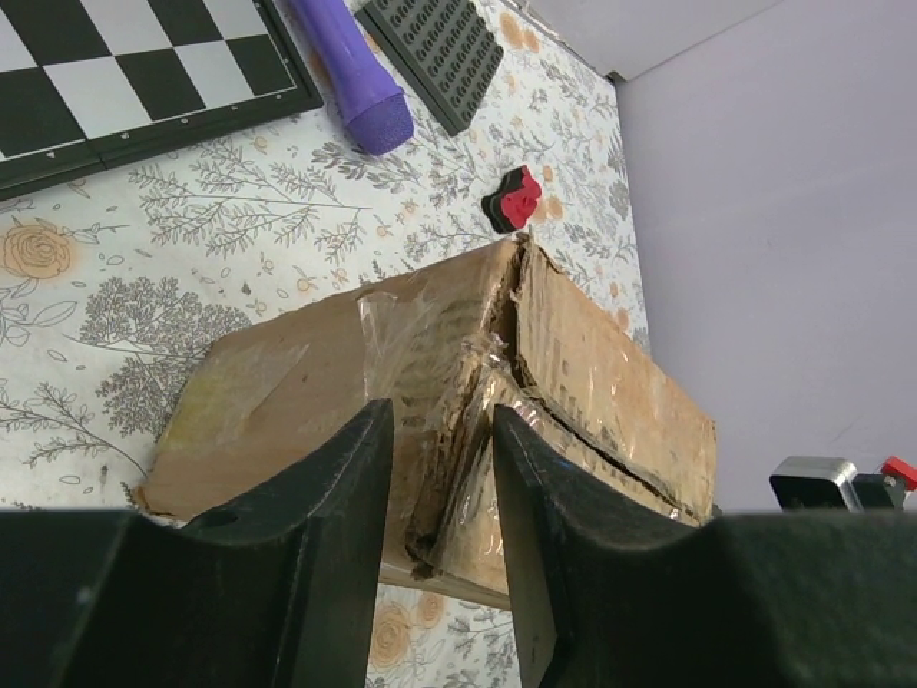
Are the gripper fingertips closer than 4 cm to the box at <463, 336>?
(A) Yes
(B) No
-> (A) Yes
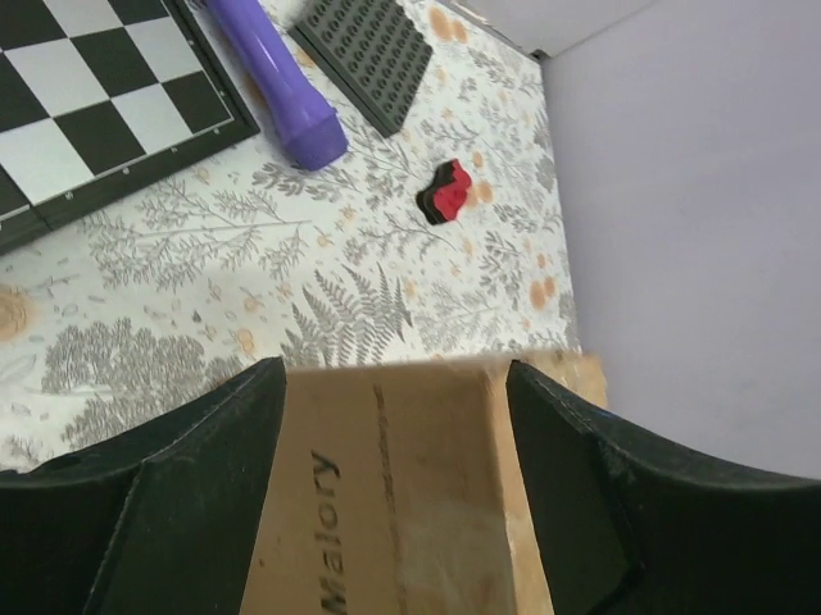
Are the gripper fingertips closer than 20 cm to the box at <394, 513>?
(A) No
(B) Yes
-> (B) Yes
